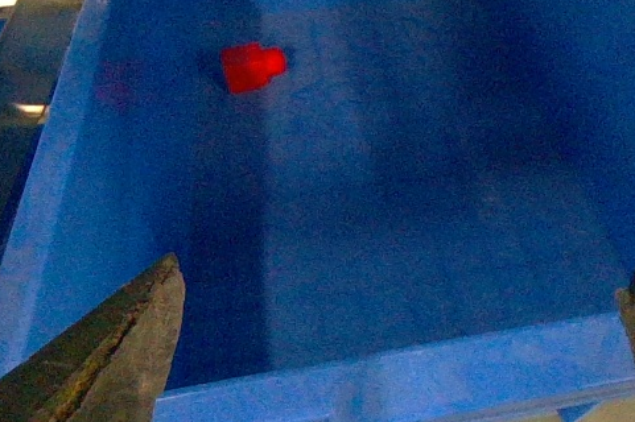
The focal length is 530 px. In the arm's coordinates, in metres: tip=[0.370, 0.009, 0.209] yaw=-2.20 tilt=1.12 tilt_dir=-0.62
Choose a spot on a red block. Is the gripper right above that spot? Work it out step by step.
Red block: at (252, 66)
Where the gripper would land: (390, 367)
Offset right in the picture ≈ -0.119 m
Offset up in the picture ≈ 0.310 m
Picture right, in the arm's axes = (cos(yaw), sin(yaw)) = (cos(-2.20), sin(-2.20)) = (-0.589, -0.808)
Picture up, in the arm's axes = (-sin(yaw), cos(yaw)) = (0.808, -0.589)
Move = offset right × picture right + offset up × picture up = -0.119 × (-0.589, -0.808) + 0.310 × (0.808, -0.589) = (0.321, -0.086) m
New position = tip + move = (0.370, 0.009) + (0.321, -0.086) = (0.691, -0.077) m
Length of the move = √(0.321² + (-0.086)²) = 0.332 m
Lined up (within 0.02 m)? 0.332 ≥ 0.02, so no
